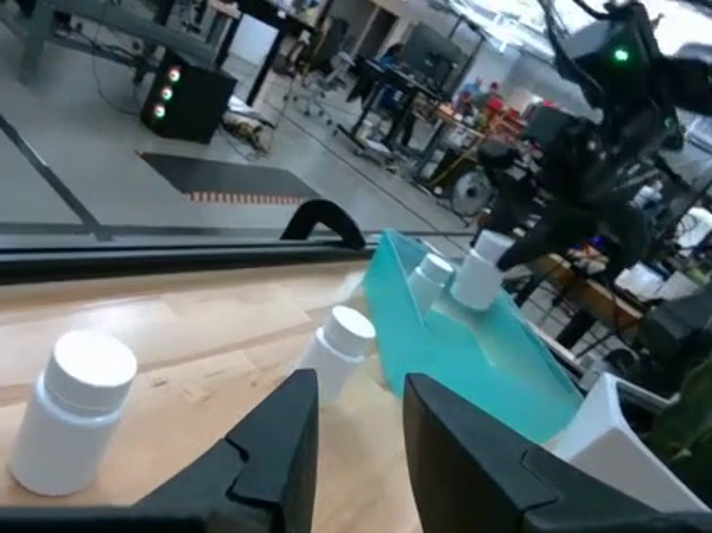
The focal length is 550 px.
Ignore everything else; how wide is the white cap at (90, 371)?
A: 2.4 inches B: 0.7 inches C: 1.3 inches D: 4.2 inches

C

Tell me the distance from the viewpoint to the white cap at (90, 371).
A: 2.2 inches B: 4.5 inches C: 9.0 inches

C

